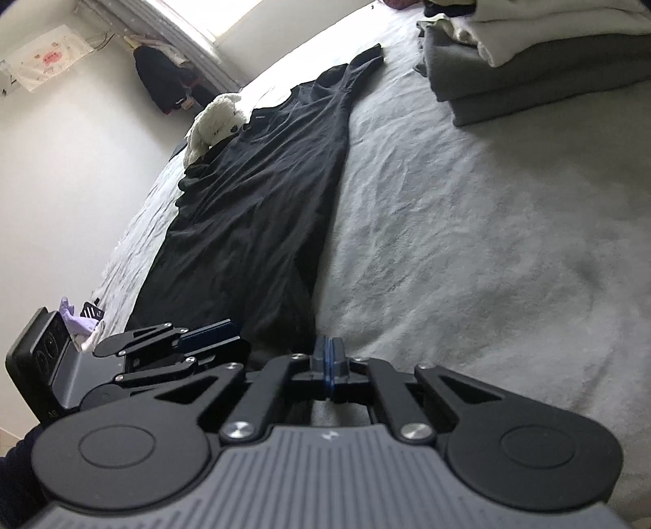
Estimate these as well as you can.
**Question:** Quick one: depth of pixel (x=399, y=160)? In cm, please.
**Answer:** 22.4 cm

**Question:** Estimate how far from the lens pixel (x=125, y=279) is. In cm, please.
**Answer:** 67.8 cm

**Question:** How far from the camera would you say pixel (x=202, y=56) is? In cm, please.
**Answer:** 202.3 cm

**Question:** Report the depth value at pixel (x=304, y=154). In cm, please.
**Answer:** 34.6 cm

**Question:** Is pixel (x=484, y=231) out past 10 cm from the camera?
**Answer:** yes

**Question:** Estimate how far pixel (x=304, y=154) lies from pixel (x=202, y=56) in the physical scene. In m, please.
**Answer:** 2.668 m

